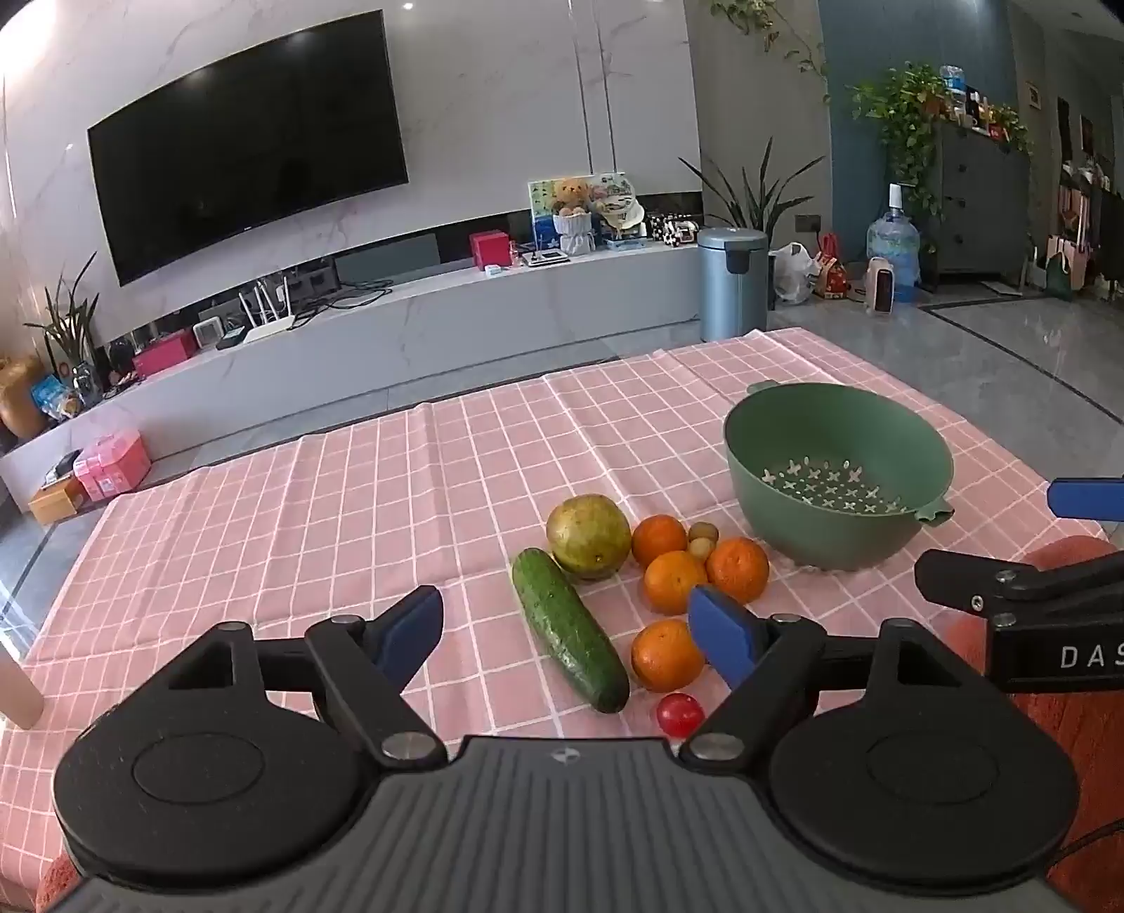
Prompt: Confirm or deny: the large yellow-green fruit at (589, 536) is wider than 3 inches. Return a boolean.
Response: False

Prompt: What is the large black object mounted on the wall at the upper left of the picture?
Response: A television

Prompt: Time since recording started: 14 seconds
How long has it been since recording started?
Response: It has been 14 seconds since recording started.

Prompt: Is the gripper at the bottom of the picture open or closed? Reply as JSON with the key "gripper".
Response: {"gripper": "open"}

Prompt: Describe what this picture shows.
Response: A gripper reaches over a table with a pink checked cloth, where fruit, vegetables and a green basket are set out in a living room.

